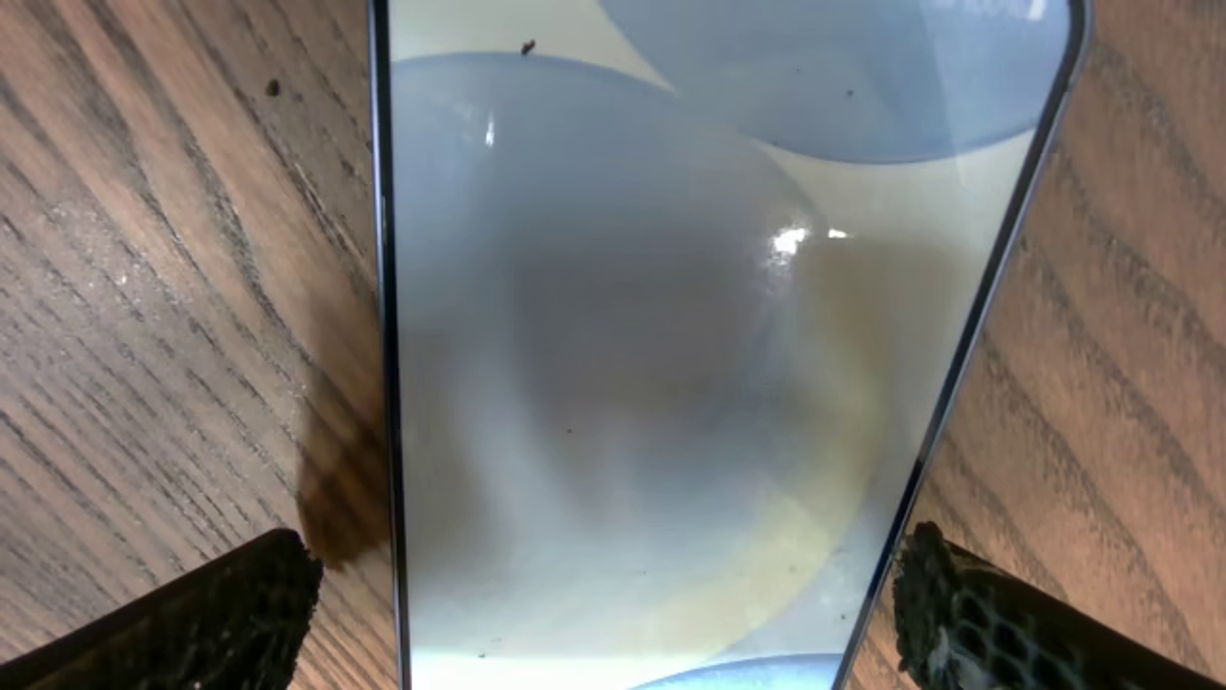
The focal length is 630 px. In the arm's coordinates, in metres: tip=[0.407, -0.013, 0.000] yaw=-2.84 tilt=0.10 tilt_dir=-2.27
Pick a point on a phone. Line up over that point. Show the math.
Phone: at (703, 184)
Spot straight below the gripper: (607, 555)
Offset right in the picture ≈ 0.012 m
Offset up in the picture ≈ 0.056 m
Picture right, in the arm's axes = (cos(yaw), sin(yaw)) = (cos(-2.84), sin(-2.84)) = (-0.955, -0.297)
Picture up, in the arm's axes = (-sin(yaw), cos(yaw)) = (0.297, -0.955)
Move = offset right · picture right + offset up · picture up = 0.012 · (-0.955, -0.297) + 0.056 · (0.297, -0.955) = (0.005, -0.057) m
Goal = tip + move = (0.407, -0.013) + (0.005, -0.057) = (0.412, -0.070) m
Length of the move = √(0.005² + (-0.057)²) = 0.057 m
Lined up before moving (within 0.02 m)? 0.057 ≥ 0.02, so no
